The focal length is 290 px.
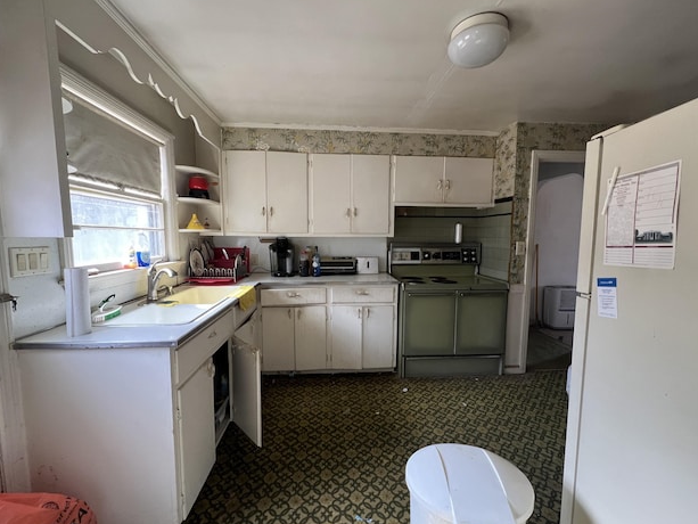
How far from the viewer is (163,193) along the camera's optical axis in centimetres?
222

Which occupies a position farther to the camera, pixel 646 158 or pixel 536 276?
pixel 536 276

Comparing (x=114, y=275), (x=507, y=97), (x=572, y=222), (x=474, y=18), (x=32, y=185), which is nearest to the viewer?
(x=32, y=185)

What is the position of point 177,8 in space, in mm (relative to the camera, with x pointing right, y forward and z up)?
(-765, 1290, 1129)

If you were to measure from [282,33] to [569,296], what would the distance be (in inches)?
171

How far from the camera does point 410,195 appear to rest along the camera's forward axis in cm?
277

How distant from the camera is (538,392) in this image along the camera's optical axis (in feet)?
7.87

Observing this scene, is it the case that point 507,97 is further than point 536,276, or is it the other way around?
point 536,276

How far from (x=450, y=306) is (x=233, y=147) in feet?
8.14

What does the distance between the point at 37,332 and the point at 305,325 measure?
65.6 inches

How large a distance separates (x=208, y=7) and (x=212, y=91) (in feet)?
2.85

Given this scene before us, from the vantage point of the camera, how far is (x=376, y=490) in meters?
1.49

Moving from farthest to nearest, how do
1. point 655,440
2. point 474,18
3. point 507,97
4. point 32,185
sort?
point 507,97 > point 474,18 > point 32,185 > point 655,440

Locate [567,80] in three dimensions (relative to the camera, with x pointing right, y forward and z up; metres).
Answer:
(1.41, 1.83, 1.17)

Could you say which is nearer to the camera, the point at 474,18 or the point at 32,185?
the point at 32,185

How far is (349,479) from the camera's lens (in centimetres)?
156

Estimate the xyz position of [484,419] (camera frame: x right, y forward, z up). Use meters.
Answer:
(0.98, 2.04, -1.14)

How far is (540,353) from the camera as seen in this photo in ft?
10.3

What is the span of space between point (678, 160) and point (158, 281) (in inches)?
96.8

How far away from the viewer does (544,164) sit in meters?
3.70

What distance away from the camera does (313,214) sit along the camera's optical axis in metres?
2.74

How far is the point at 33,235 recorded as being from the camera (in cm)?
106

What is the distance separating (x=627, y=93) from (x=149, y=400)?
11.0ft
